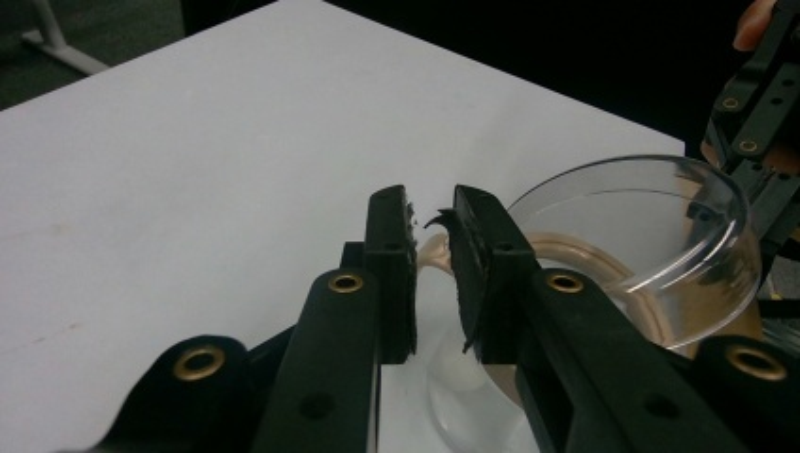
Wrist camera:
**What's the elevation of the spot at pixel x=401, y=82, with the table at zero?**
It's 0.000 meters up.

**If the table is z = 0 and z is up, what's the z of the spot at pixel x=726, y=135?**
Its height is 0.143 meters.

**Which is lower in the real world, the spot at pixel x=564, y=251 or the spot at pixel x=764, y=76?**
The spot at pixel x=564, y=251 is lower.

